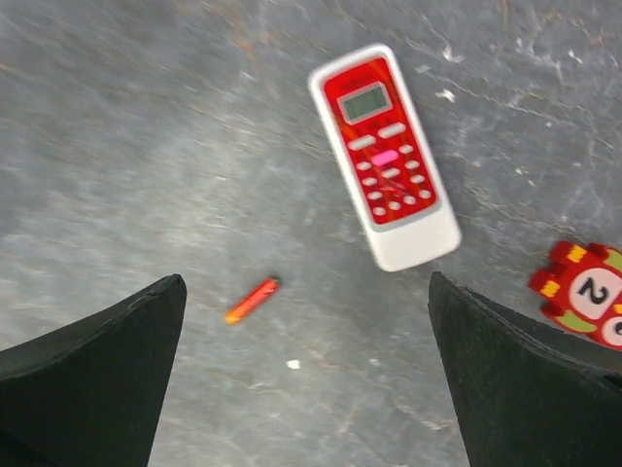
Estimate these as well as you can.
Tell me how wide the remote control at (358, 88) is. Report lengths in millimetres. Answer in JSON.
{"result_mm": 54}

Distance of the remote control at (358, 88) relative to the orange-red battery at (243, 308)? Report lengths in millimetres. Answer in JSON.
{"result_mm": 159}

So how far away from us is the remote control at (358, 88) in this picture? Report lengths in millimetres. Answer in JSON.
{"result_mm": 251}

How long would the remote control at (358, 88) be if I held it up to a ruler? Report lengths in millimetres. Answer in JSON.
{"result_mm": 134}

